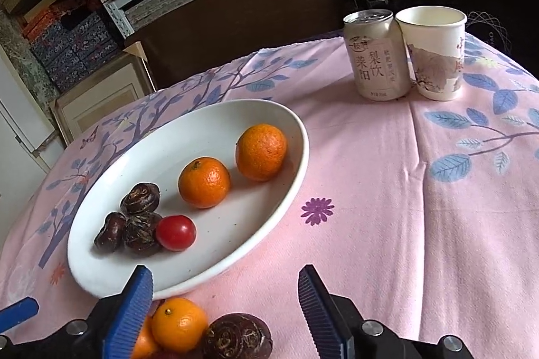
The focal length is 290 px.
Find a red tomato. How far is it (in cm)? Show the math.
Location: (175, 231)
Edge pixels: (155, 232), (196, 232)
Span in the image = 196 - 155 = 41 px
Actual span ≈ 3.3 cm
Depth = focal length × actual span / span in the image = 290 × 3.3 / 41 = 23.3 cm
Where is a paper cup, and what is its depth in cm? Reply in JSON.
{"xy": [431, 30], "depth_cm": 17.3}
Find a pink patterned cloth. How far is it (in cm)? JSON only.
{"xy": [460, 216], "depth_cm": 14.6}
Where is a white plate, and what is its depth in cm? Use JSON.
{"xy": [241, 221], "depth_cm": 23.1}
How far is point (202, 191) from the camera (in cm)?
23.9
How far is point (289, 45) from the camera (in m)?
0.482
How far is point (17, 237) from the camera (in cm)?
42.2
